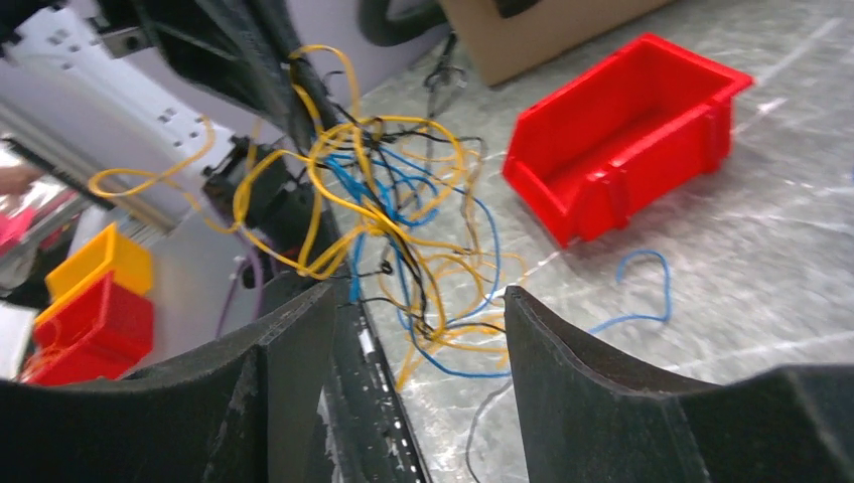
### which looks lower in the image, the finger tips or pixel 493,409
Pixel 493,409 is lower in the image.

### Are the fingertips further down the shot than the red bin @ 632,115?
Yes.

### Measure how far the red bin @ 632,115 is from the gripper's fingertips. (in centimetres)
I'd put it at 38.9 cm.

